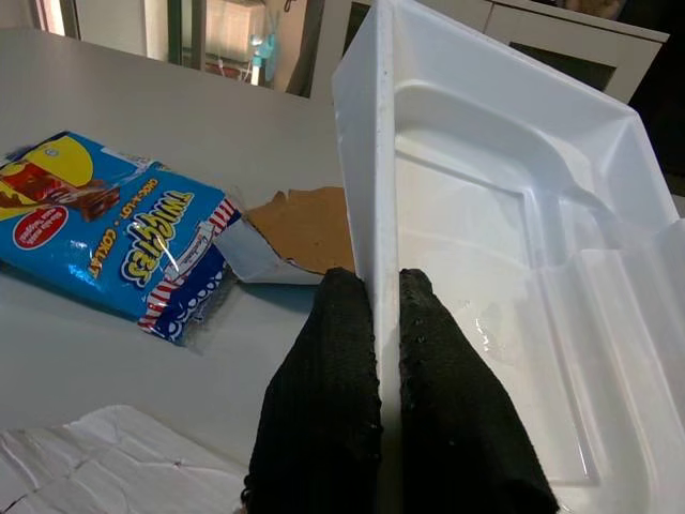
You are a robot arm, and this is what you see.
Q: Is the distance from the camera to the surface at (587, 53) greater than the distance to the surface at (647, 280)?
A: Yes.
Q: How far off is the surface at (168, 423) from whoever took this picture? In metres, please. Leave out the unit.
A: 0.167
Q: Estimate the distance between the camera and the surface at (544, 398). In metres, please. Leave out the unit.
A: 0.129
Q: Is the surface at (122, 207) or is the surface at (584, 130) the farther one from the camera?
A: surface at (122, 207)
